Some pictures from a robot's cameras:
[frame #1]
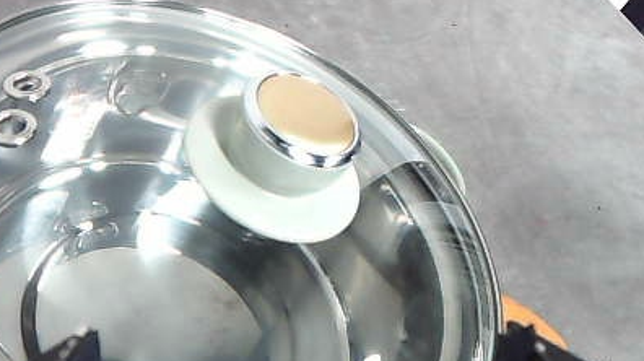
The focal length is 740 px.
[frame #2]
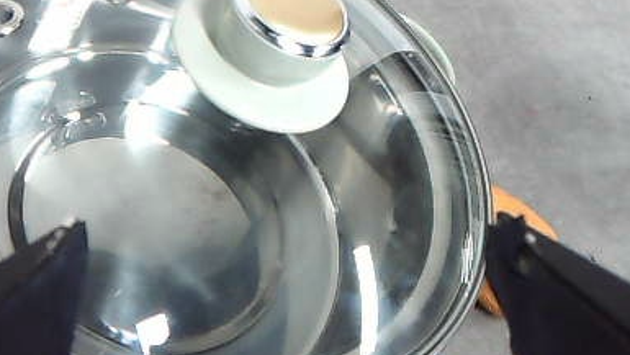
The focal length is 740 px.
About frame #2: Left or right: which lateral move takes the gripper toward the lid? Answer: Left
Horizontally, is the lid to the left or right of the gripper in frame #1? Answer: Left
